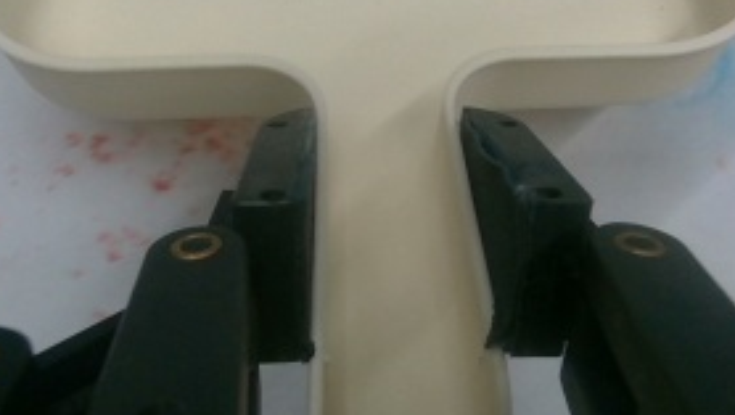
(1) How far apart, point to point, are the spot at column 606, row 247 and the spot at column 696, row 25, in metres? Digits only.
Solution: 0.091
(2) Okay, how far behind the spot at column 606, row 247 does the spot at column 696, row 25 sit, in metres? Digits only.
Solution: 0.064
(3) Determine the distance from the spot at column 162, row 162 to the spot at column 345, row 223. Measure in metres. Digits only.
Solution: 0.075
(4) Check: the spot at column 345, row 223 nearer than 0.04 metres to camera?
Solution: No.
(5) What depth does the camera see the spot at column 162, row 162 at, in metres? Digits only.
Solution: 0.151
